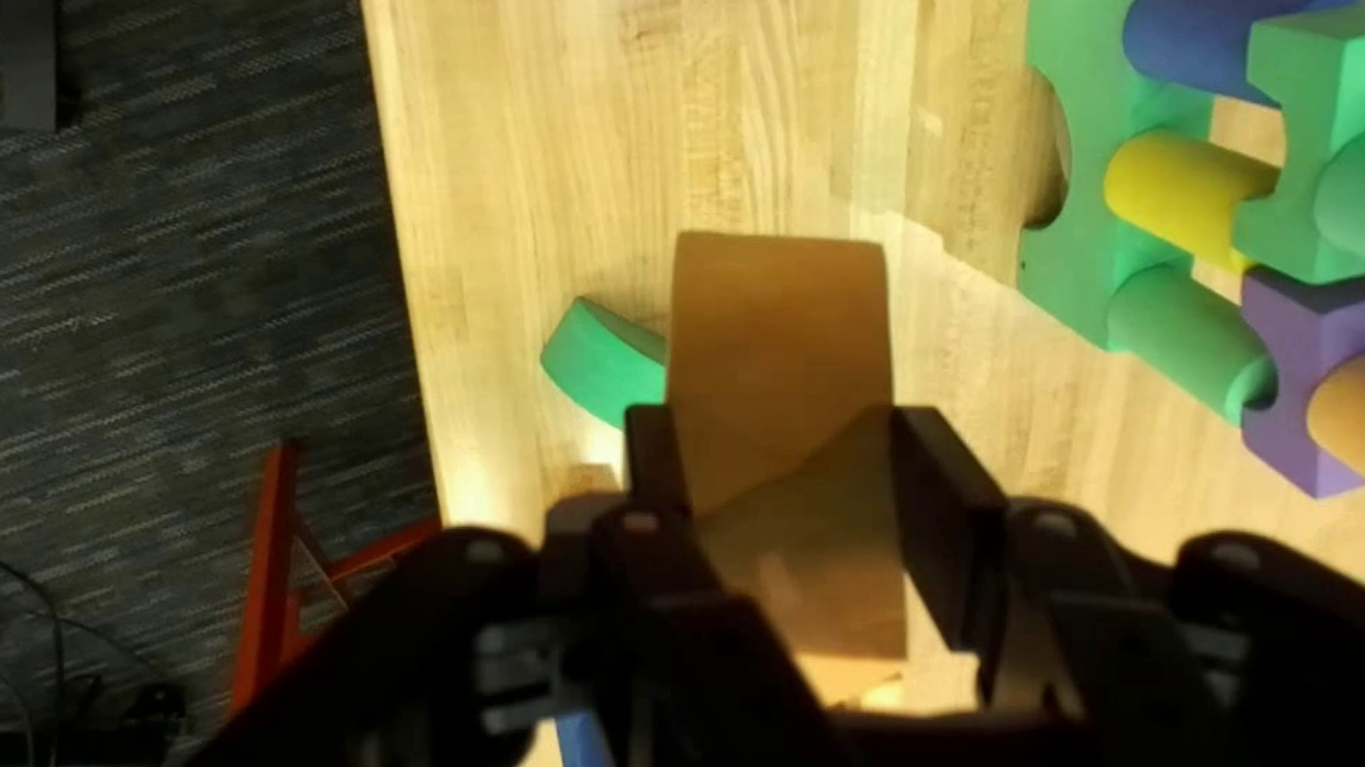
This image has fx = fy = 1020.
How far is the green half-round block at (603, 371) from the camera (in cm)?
46.4
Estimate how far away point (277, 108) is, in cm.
133.7
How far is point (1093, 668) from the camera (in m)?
0.092
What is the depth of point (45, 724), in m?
1.570
